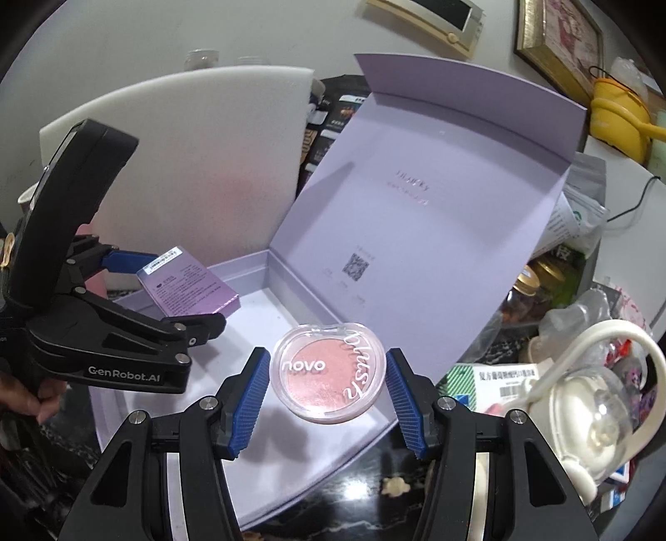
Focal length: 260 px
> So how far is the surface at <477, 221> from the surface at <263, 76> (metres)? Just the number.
0.213
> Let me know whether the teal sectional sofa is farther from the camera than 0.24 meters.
Not found
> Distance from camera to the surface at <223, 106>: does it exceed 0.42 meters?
Nope
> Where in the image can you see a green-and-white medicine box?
<487, 382>
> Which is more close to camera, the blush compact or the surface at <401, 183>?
blush compact
